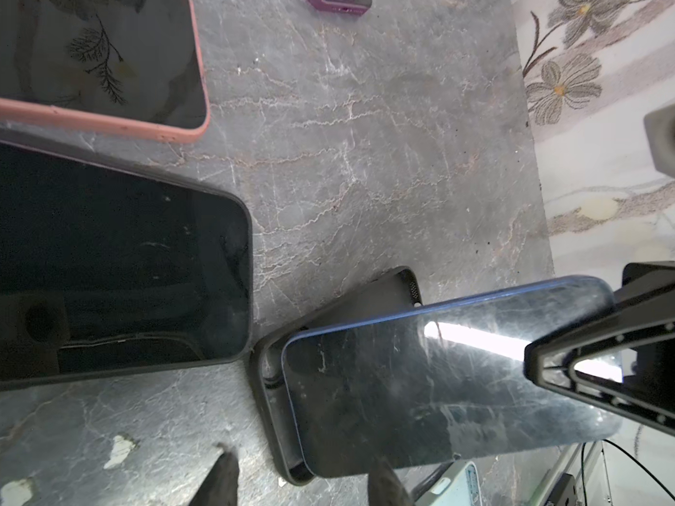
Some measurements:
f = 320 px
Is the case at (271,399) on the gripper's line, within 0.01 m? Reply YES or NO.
NO
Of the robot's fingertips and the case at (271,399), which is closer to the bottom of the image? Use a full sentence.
The robot's fingertips are closer to the bottom edge than the case at (271,399).
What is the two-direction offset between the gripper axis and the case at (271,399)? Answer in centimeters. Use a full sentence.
The in-plane displacement from the gripper axis to the case at (271,399) amounts to 1.5 cm to the left and 3.1 cm down.
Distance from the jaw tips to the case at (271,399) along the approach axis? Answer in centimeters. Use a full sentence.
The forward offset of the case at (271,399) from the gripper's fingertips along the approach axis is 5.7 cm.
